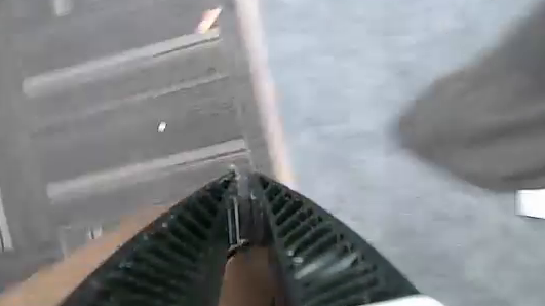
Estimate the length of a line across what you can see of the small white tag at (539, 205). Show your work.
Actual span ≈ 1.3 cm
Endpoints: (538, 218), (541, 189)
Apparent span = √((541 - 538)² + (218 - 189)²) = 29 px
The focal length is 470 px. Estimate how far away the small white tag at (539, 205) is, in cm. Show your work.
Depth = focal length · actual span / apparent span = 470 · 1.3 / 29 = 21.1 cm
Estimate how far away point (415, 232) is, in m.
0.224
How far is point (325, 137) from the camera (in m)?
0.227
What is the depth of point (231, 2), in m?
0.231
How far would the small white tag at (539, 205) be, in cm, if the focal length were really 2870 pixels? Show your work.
Depth = focal length · actual span / apparent span = 2870 · 1.3 / 29 = 128.7 cm
